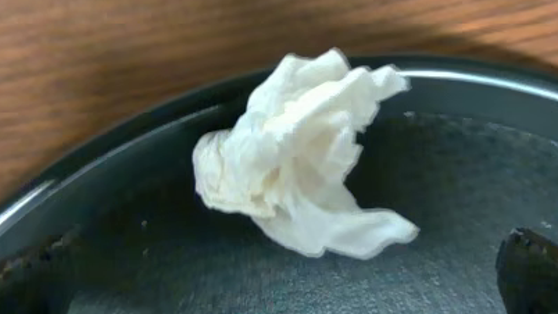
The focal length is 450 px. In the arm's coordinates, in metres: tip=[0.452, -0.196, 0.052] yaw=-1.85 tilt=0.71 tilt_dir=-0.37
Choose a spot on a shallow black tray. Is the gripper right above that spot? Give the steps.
Shallow black tray: at (504, 149)
Where the gripper would land: (274, 244)
Gap right in the picture ≈ 0.080 m
Gap up in the picture ≈ 0.031 m
Picture right, in the arm's axes = (cos(yaw), sin(yaw)) = (cos(-1.85), sin(-1.85)) = (-0.276, -0.961)
Picture up, in the arm's axes = (-sin(yaw), cos(yaw)) = (0.961, -0.276)
Move = gap right × picture right + gap up × picture up = 0.080 × (-0.276, -0.961) + 0.031 × (0.961, -0.276) = (0.008, -0.085) m
Goal = tip + move = (0.452, -0.196) + (0.008, -0.085) = (0.460, -0.281) m
Length of the move = √(0.008² + (-0.085)²) = 0.085 m
Lined up (within 0.02 m)? 0.085 ≥ 0.02, so no
